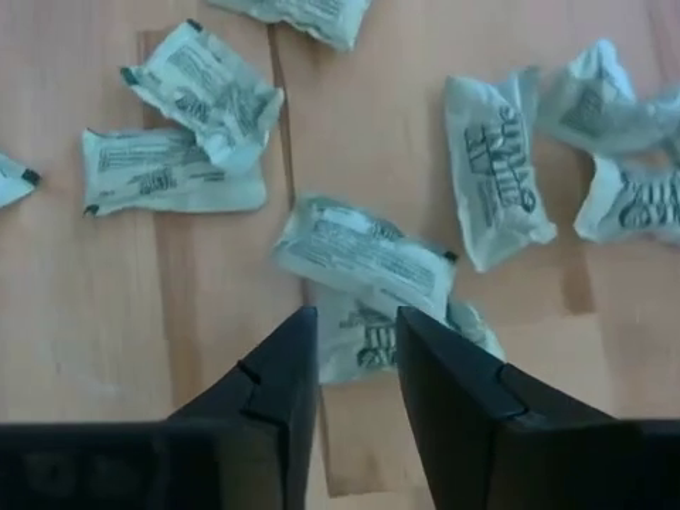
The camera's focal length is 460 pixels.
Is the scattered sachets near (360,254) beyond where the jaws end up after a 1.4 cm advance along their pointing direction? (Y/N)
Y
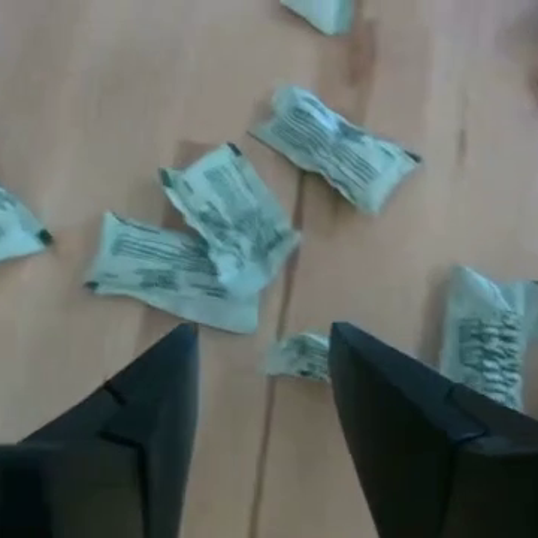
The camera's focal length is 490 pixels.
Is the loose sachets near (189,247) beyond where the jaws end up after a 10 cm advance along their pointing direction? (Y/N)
N
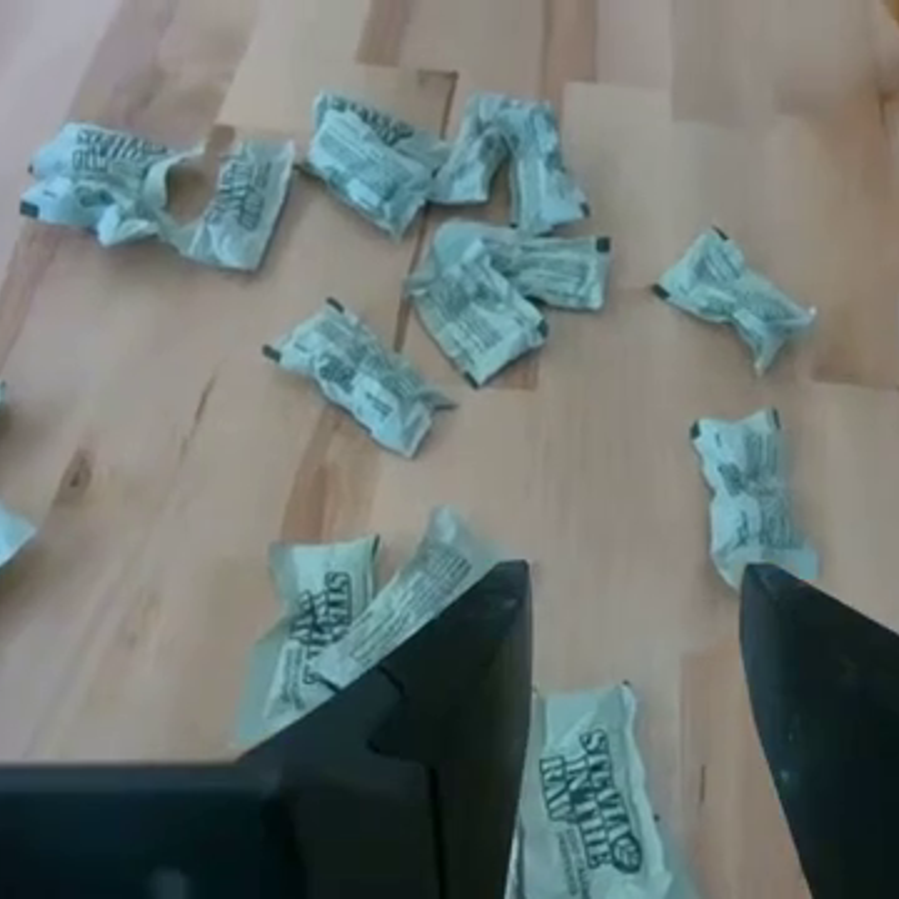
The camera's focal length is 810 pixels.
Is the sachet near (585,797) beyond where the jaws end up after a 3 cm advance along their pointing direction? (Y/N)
Y
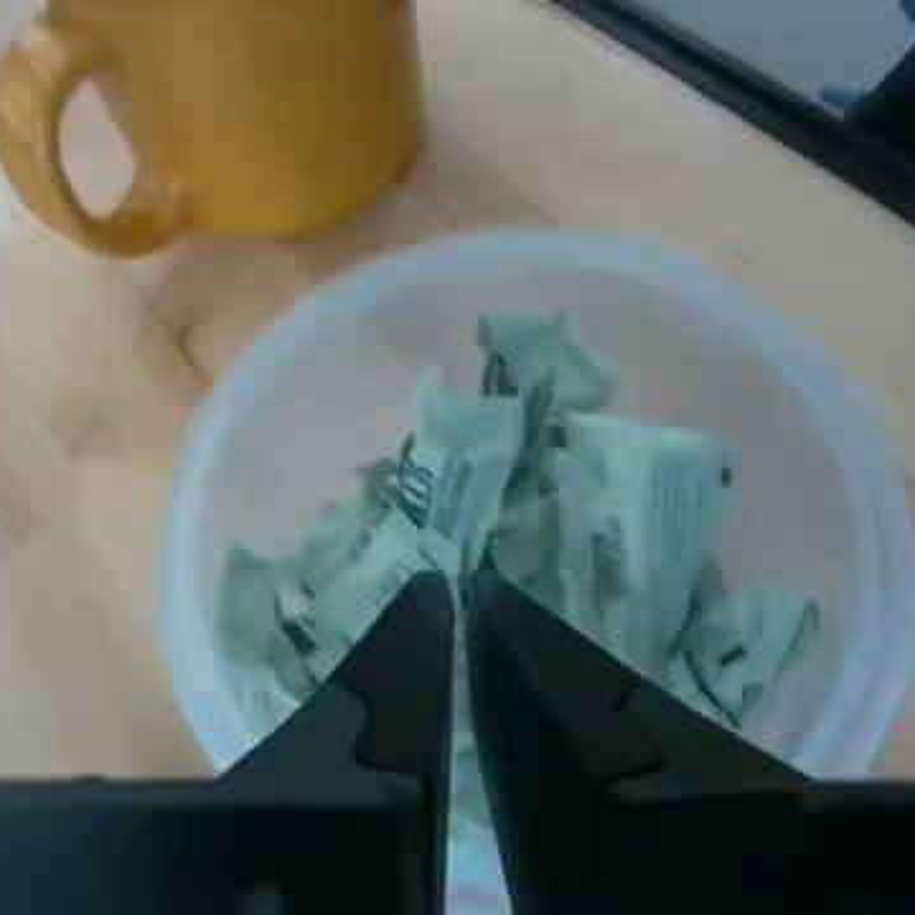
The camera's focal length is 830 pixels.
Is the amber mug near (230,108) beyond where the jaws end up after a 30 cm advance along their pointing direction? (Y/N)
N
